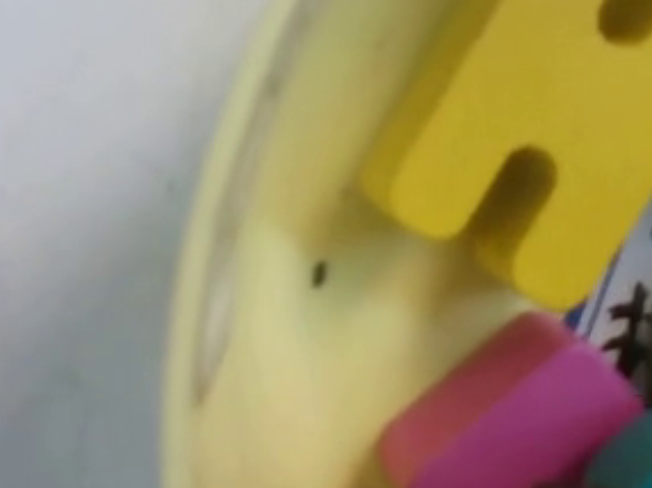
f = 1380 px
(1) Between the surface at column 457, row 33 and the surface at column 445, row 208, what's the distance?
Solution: 14 mm
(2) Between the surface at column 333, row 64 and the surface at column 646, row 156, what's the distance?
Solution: 26 mm
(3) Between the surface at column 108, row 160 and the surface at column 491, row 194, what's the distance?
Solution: 35 mm
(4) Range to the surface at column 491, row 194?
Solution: 118 mm
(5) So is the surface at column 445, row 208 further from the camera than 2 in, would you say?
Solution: yes
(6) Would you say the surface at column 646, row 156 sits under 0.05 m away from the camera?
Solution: no
